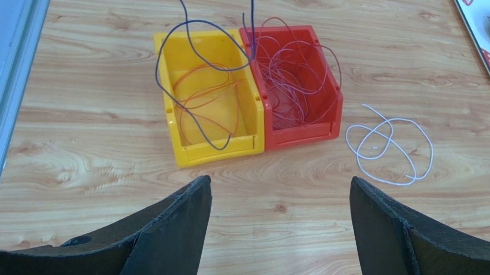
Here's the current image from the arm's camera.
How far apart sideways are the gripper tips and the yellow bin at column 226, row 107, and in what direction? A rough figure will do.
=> left: 89 mm
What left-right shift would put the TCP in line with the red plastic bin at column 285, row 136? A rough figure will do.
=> right: 3 mm
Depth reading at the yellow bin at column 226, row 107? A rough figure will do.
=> 482 mm
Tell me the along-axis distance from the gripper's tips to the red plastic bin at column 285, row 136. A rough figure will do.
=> 213 mm
